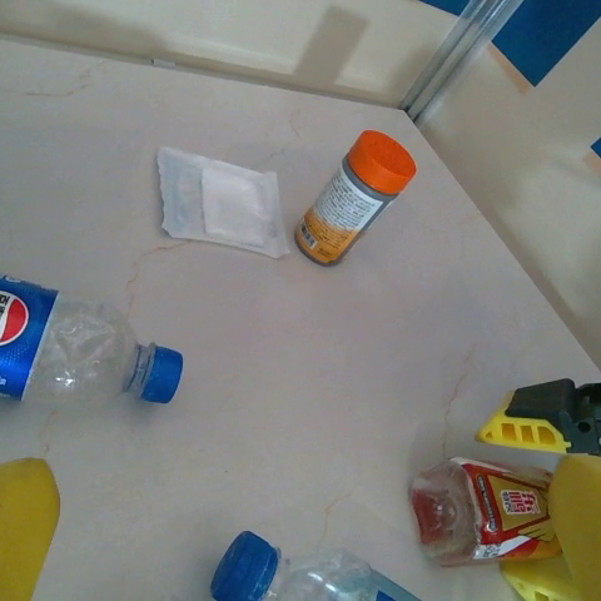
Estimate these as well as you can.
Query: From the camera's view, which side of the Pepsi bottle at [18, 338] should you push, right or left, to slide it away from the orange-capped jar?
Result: right
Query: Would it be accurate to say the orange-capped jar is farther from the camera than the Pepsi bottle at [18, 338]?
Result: yes
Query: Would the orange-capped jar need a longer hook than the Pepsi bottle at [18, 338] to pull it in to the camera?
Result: yes
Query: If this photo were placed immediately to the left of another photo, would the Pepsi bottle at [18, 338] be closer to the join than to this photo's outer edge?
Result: no
